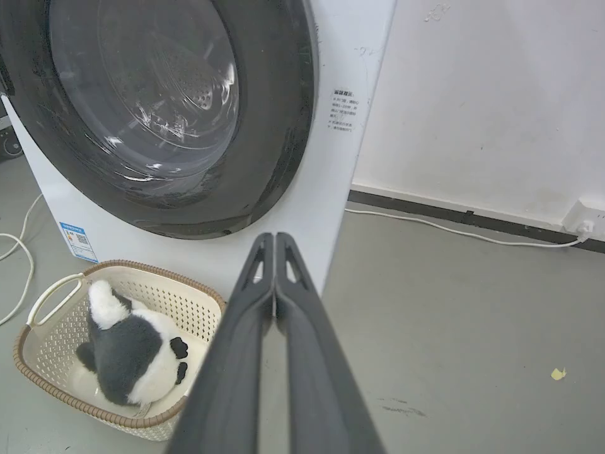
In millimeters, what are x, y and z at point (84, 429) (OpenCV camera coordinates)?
(-358, 336, 467)

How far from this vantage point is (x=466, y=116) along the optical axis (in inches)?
33.22

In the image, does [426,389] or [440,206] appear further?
[440,206]

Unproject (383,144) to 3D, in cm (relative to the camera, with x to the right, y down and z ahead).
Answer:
(23.5, -24.3, 93.6)

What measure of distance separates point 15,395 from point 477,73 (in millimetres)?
1182

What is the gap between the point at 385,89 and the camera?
842mm

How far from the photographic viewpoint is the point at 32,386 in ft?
1.633

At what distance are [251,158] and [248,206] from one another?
0.069 meters

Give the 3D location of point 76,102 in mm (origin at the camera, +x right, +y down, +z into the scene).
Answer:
(-357, -199, 449)

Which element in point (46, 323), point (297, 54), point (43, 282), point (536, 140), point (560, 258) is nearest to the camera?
point (297, 54)

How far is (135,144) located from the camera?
19.79 inches

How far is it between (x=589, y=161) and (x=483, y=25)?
45.6cm

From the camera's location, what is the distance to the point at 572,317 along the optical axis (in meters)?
0.791

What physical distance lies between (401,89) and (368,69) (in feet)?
1.857

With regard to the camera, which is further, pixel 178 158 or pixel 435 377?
pixel 435 377

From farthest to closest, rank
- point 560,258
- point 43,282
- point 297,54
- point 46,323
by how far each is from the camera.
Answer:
point 560,258
point 43,282
point 46,323
point 297,54

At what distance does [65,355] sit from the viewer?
0.508 m

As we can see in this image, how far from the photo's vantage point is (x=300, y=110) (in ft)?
1.090

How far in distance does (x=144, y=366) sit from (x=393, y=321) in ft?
1.711

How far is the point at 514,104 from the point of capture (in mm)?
805

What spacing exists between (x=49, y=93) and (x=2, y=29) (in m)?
0.095

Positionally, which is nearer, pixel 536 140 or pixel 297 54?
pixel 297 54

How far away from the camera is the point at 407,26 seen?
74.6 centimetres
